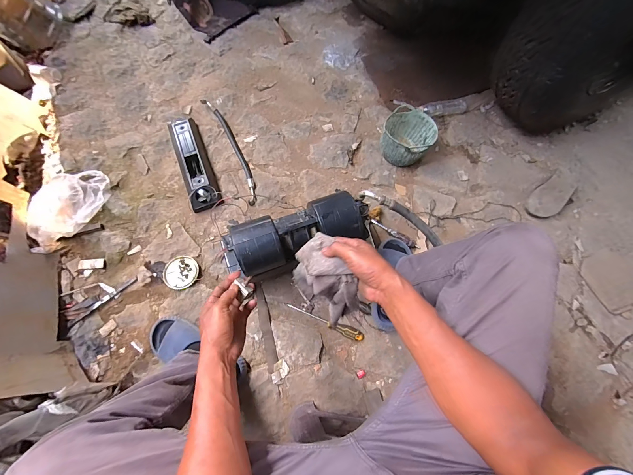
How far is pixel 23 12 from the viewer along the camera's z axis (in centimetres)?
118.5

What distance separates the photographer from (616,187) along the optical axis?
1034 mm

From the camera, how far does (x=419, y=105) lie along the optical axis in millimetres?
1151

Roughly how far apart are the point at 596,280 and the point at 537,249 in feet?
2.549

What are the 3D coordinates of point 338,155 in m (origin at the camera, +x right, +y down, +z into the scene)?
(0.083, -0.309, 1.088)

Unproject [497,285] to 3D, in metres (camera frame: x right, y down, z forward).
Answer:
(0.264, 0.069, 0.420)

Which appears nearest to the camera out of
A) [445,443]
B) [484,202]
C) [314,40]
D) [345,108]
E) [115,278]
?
[445,443]

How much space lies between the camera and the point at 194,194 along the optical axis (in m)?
0.981

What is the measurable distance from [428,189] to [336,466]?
90.0 cm

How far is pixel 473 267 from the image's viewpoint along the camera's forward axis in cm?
46.2

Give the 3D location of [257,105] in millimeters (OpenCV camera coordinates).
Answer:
(-244, -540, 1181)

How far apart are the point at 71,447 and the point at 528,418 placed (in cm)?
53.5

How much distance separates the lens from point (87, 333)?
2.764 ft

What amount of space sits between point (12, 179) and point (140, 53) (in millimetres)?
712

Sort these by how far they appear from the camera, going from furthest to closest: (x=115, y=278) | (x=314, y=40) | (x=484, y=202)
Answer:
1. (x=314, y=40)
2. (x=484, y=202)
3. (x=115, y=278)

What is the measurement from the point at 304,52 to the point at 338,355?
1.252 metres

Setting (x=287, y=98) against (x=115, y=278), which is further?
(x=287, y=98)

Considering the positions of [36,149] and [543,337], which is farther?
[36,149]

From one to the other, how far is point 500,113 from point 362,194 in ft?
2.714

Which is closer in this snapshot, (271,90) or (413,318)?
(413,318)

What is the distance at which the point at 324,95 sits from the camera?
1.200 metres

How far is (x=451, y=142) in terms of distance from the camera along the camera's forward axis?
3.706 ft

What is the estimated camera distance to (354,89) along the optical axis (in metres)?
1.208
